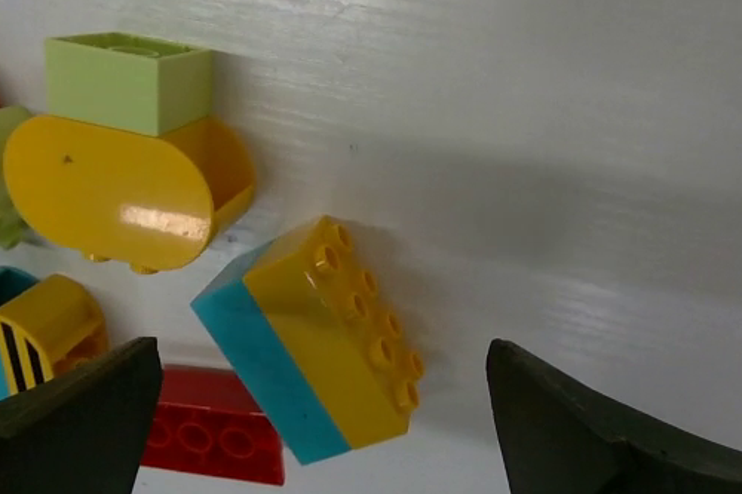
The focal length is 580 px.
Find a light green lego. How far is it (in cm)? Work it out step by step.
Position in the image: (125, 82)
Endpoints: (47, 69), (211, 96)
Size in pixels = √((211 − 47)² + (96 − 69)²) = 166 px
Physical size ≈ 4.2 cm
Depth = focal length × physical size / size in pixels = 580 × 4.2 / 166 = 14.7 cm
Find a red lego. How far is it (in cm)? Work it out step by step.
Position in the image: (209, 430)
Endpoints: (212, 474), (227, 372)
Size in pixels = √((227 − 212)² + (474 − 372)²) = 103 px
Physical size ≈ 3.6 cm
Depth = focal length × physical size / size in pixels = 580 × 3.6 / 103 = 20.3 cm
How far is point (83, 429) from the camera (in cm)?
10.7
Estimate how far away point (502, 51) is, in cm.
14.8
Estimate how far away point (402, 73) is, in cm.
15.6
